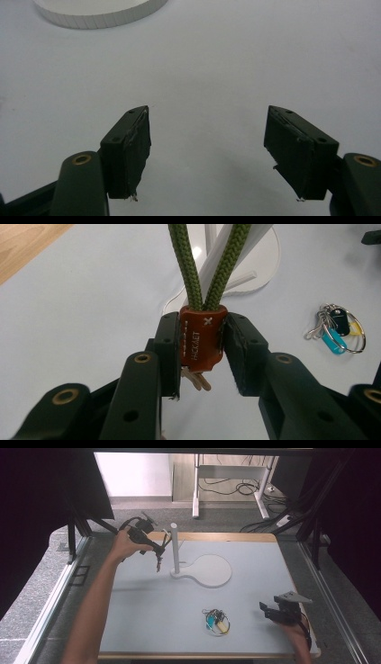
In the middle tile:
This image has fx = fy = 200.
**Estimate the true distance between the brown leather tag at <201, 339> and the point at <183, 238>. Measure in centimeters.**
5.2 cm

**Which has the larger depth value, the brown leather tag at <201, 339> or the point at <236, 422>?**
the point at <236, 422>

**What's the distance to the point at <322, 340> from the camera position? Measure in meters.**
0.312 m

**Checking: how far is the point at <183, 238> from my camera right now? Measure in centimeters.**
8.8 cm

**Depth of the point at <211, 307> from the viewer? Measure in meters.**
0.108 m

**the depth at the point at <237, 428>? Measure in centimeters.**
25.5 cm

